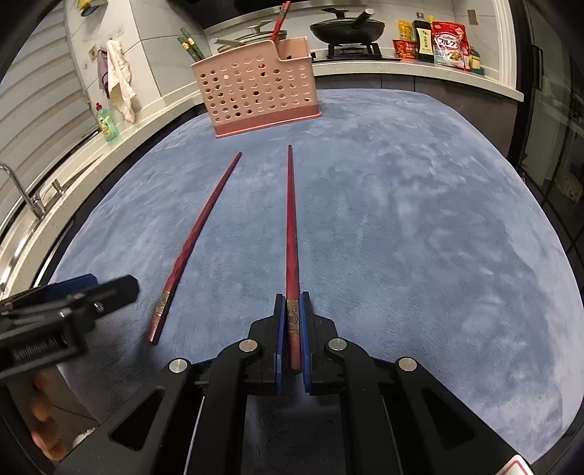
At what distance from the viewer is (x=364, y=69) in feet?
1.727

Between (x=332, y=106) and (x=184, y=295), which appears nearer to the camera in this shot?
(x=184, y=295)

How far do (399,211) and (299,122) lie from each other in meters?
0.239

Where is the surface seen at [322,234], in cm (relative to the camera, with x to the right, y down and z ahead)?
(2.0, -0.8, 15.6)

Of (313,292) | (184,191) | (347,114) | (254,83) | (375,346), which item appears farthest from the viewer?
(347,114)

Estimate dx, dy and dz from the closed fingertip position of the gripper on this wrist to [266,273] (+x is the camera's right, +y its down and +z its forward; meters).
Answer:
(-0.019, -0.019, 0.015)

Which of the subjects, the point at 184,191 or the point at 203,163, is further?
the point at 203,163

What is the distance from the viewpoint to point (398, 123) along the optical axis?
0.877 feet

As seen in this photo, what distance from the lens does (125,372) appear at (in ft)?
0.351

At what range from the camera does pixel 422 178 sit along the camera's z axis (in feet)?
0.581

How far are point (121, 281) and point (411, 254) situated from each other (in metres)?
0.183

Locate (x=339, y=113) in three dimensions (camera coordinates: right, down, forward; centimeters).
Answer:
(7.5, -21.4, 31.8)

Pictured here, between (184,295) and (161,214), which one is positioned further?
(161,214)

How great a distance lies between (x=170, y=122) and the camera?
0.572 m

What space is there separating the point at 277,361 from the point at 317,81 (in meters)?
0.780

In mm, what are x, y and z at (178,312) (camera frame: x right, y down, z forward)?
(-78, 46, 135)

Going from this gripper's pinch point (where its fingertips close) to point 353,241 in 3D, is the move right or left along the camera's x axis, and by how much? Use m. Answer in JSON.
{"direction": "right", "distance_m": 0.039}

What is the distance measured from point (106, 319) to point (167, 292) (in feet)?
0.262

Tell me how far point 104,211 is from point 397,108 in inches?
21.17

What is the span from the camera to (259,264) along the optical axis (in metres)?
0.150

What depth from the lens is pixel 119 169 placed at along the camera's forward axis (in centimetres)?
41.6

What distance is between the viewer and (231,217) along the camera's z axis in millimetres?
188

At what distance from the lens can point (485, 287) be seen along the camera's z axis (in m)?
0.103

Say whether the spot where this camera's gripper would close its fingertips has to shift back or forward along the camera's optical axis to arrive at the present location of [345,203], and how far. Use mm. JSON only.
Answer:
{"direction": "forward", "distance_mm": 44}

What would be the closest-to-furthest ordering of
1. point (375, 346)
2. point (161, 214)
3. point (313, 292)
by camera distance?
point (375, 346)
point (313, 292)
point (161, 214)

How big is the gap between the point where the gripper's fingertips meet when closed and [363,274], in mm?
45

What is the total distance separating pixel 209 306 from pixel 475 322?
164 millimetres
